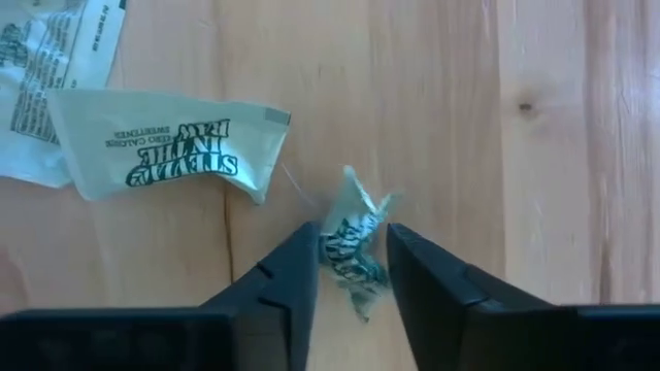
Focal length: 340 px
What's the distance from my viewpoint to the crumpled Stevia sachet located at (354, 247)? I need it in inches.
4.0in or so.
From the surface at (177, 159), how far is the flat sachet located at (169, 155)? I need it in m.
I get 0.003m.
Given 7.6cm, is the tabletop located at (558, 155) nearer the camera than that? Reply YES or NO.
NO
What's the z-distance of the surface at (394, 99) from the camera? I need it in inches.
4.2in or so.
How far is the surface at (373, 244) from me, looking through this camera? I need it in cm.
Maybe 11.1cm.
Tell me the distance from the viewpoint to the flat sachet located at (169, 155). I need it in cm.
9.6cm or so.
